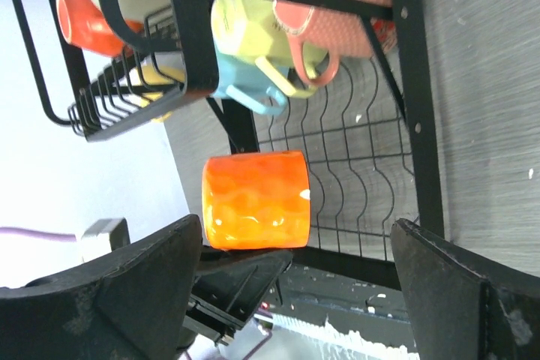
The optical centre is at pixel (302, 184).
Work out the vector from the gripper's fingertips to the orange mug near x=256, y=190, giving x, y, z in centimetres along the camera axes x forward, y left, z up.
(11.2, 3.4, 1.2)
